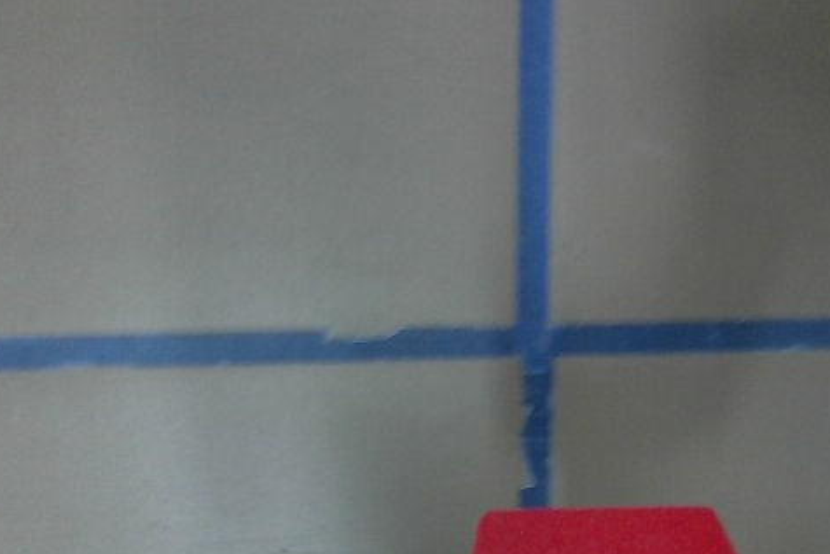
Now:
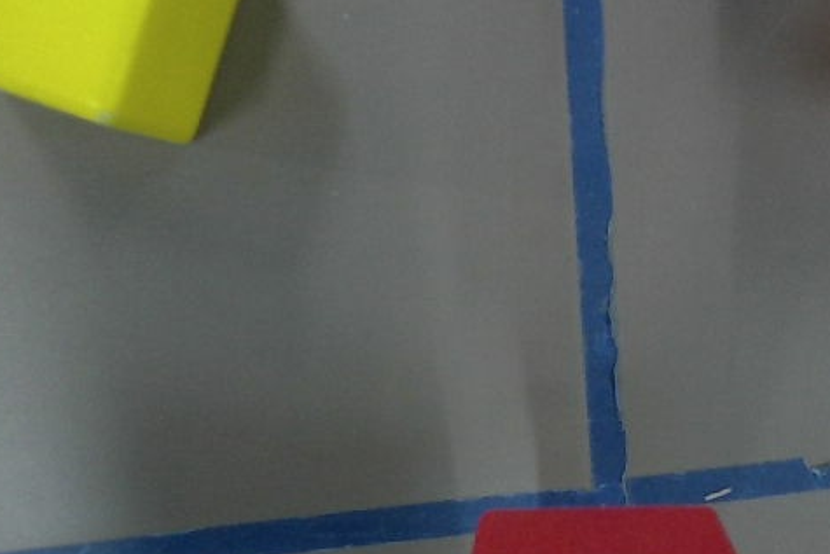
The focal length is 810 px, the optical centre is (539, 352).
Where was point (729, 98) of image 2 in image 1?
out of view
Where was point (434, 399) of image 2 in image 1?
out of view
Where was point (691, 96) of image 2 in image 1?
out of view
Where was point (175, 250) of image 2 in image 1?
out of view
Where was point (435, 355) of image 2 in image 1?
out of view
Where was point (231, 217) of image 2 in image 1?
out of view
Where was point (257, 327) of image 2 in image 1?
out of view
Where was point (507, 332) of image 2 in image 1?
out of view
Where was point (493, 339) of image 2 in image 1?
out of view
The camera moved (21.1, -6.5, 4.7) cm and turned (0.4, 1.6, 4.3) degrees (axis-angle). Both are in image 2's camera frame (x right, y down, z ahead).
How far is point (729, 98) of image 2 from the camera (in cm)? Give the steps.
Same point in image 1: out of view, so can't triangulate
Estimated depth ~ 20.7 cm
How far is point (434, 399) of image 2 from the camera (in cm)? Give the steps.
Same point in image 1: out of view, so can't triangulate
Estimated depth ~ 21.1 cm
